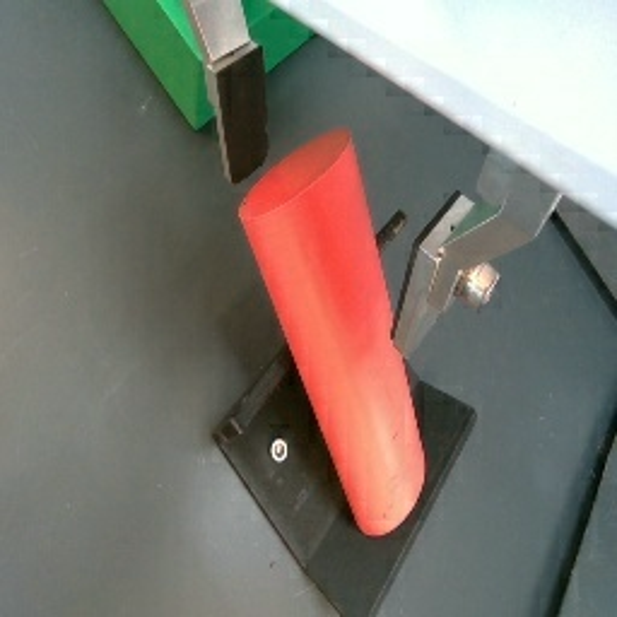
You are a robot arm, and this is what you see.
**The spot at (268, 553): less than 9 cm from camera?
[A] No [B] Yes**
A

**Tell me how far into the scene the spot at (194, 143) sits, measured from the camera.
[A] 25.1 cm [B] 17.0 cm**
A

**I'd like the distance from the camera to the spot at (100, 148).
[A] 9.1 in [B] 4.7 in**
A

